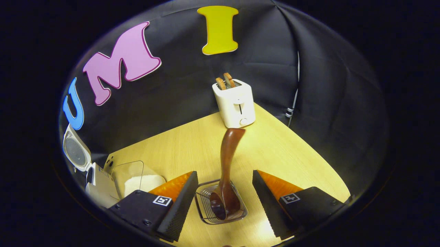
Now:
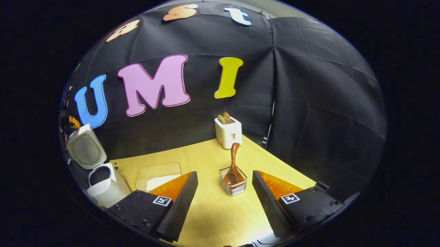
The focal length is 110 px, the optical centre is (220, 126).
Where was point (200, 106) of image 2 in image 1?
[183, 69]
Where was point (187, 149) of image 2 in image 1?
[180, 131]
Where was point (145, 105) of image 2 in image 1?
[109, 87]
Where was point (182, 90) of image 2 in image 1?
[147, 55]
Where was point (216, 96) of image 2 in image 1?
[205, 53]
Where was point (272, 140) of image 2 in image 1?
[300, 112]
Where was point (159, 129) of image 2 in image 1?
[138, 112]
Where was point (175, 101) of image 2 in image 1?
[141, 71]
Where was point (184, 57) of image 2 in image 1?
[145, 23]
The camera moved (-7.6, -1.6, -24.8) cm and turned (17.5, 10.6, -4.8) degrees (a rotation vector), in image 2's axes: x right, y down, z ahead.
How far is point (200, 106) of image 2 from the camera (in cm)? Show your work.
Match in image 1: (183, 69)
Lens distortion: too large to triangulate
Estimated depth ≈ 63.2 cm
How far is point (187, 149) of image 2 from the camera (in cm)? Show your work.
Match in image 1: (180, 131)
Lens distortion: too large to triangulate
Estimated depth ≈ 68.8 cm
